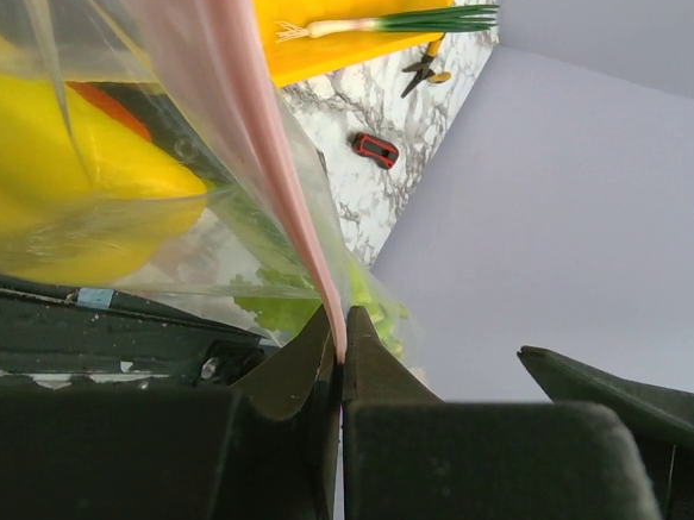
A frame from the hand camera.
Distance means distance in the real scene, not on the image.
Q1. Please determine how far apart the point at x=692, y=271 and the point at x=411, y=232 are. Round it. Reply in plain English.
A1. Taking depth into account, the point at x=692, y=271 and the point at x=411, y=232 are 50cm apart.

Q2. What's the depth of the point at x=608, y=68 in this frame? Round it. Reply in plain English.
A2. Measured from the camera, the point at x=608, y=68 is 88cm away.

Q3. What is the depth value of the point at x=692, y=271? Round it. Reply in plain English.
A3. The point at x=692, y=271 lies at roughly 77cm from the camera.

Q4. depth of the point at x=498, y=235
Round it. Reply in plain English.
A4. The distance between the lens and the point at x=498, y=235 is 90cm.

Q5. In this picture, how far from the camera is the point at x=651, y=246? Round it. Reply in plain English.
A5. The point at x=651, y=246 sits 80cm from the camera.

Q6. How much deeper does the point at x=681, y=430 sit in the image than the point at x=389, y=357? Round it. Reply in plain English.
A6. Along the optical axis, the point at x=681, y=430 is offset behind the point at x=389, y=357 by 9cm.

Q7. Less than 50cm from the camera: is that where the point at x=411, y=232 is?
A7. nope

